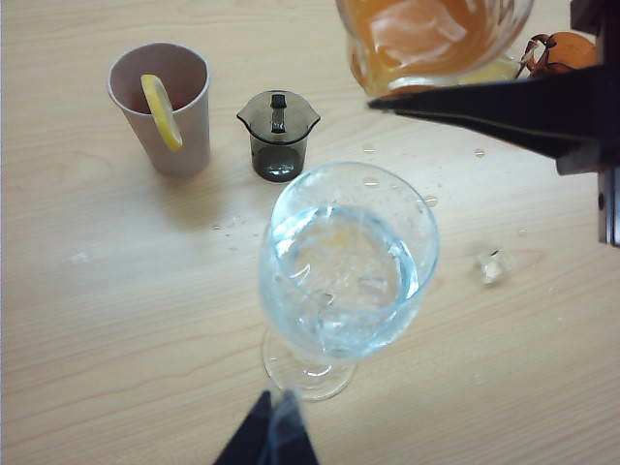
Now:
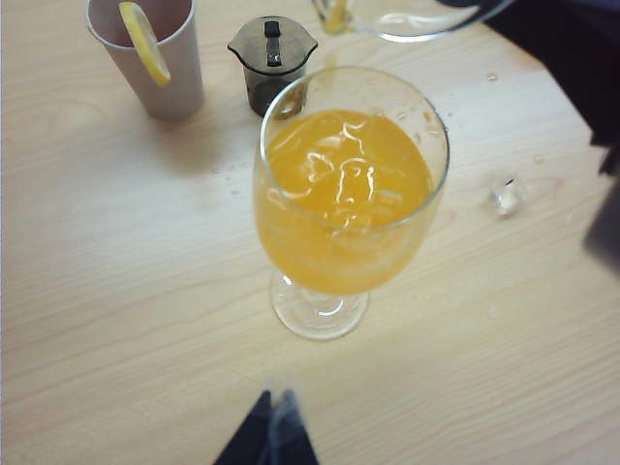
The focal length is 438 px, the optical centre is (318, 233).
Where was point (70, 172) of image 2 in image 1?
[75, 222]
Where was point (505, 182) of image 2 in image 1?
[490, 252]
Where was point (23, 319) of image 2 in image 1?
[15, 365]
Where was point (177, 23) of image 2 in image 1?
[192, 94]
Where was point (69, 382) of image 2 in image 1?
[54, 432]
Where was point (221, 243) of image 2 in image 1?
[216, 298]
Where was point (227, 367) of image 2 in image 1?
[213, 425]
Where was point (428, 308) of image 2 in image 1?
[415, 373]
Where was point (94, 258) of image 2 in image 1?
[91, 307]
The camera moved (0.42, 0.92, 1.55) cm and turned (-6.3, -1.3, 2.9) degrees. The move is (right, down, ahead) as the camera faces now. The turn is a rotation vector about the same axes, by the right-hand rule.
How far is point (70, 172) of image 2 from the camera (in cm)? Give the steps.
Match in image 1: (75, 222)
Lens distortion: small
With the camera's turn undone = (75, 222) rotated by (6.3, 1.3, -2.9) degrees = (85, 186)
Disparity in x = 85 - 70 = 15 px
Pixels from centre = 85 - 318 = -233 px
Depth = (focal length * move right - pixels from centre * move ahead) / disparity = (438 * 0.42 - (-233) * 1.55) / 15 = (183.96 - (-361.15)) / 15 = 545.11 / 15 = 36.3 cm
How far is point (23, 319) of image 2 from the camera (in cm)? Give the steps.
Match in image 1: (15, 365)
Lens distortion: small
With the camera's turn undone = (15, 365) rotated by (6.3, 1.3, -2.9) degrees = (43, 327)
Disparity in x = 43 - 23 = 20 px
Pixels from centre = 43 - 318 = -275 px
Depth = (focal length * move right - pixels from centre * move ahead) / disparity = (438 * 0.42 - (-275) * 1.55) / 20 = (183.96 - (-426.25)) / 20 = 610.21 / 20 = 30.5 cm
